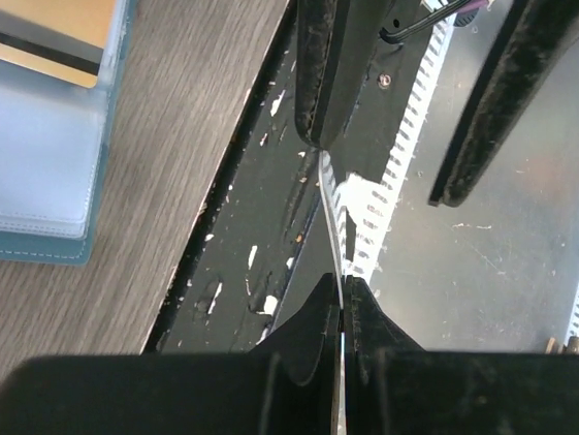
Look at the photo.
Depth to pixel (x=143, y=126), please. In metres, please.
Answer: 0.239 m
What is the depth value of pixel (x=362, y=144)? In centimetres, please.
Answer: 31.5 cm
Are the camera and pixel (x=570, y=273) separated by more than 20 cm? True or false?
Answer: True
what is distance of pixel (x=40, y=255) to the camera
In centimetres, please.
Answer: 21.4 cm
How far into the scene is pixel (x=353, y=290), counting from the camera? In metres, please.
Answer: 0.120 m
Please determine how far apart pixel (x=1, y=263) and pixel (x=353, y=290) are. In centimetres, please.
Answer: 16.9 cm
